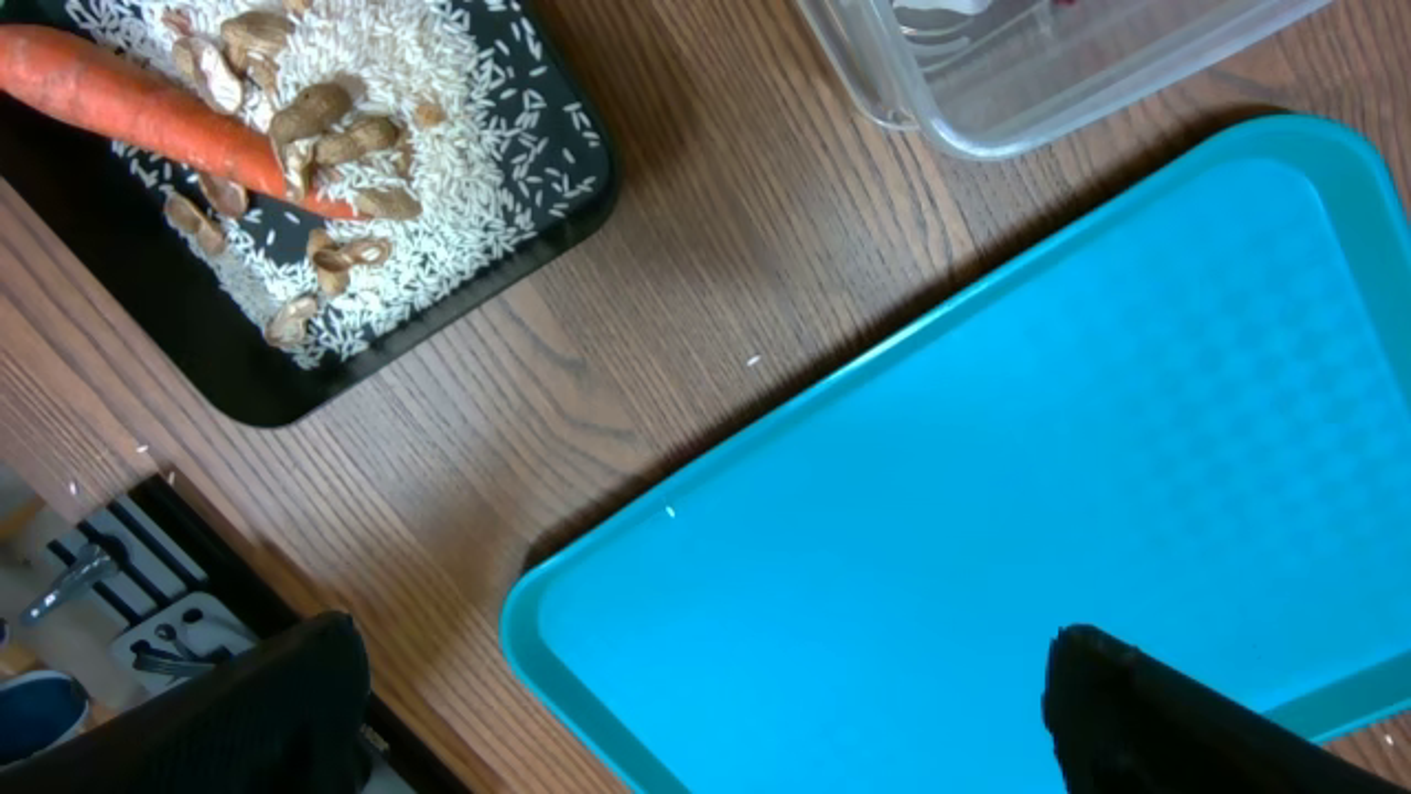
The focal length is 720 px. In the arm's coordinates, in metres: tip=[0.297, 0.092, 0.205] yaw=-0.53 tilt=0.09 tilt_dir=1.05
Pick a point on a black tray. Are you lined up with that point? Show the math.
Black tray: pixel (60, 166)
Spot straight below the gripper: (708, 296)
Offset right in the image ≈ -0.250 m
Offset up in the image ≈ 0.051 m
Image right, in the arm's axes = (cos(yaw), sin(yaw)) = (cos(-0.53), sin(-0.53)) = (0.863, -0.506)
Image up, in the arm's axes = (-sin(yaw), cos(yaw)) = (0.506, 0.863)
Move = offset right · image right + offset up · image up = -0.250 · (0.863, -0.506) + 0.051 · (0.506, 0.863) = (-0.190, 0.171) m
New position = tip + move = (0.297, 0.092) + (-0.190, 0.171) = (0.107, 0.263) m
Length of the move = √((-0.190)² + 0.171²) = 0.256 m
Lined up (within 0.02 m)? 0.256 ≥ 0.02, so no
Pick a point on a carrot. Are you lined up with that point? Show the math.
Carrot: pixel (91, 89)
Spot straight below the gripper: (708, 296)
Offset right in the image ≈ -0.216 m
Offset up in the image ≈ 0.078 m
Image right, in the arm's axes = (cos(yaw), sin(yaw)) = (cos(-0.53), sin(-0.53)) = (0.863, -0.506)
Image up, in the arm's axes = (-sin(yaw), cos(yaw)) = (0.506, 0.863)
Move = offset right · image right + offset up · image up = -0.216 · (0.863, -0.506) + 0.078 · (0.506, 0.863) = (-0.147, 0.177) m
New position = tip + move = (0.297, 0.092) + (-0.147, 0.177) = (0.150, 0.269) m
Length of the move = √((-0.147)² + 0.177²) = 0.230 m
Lined up (within 0.02 m)? 0.230 ≥ 0.02, so no
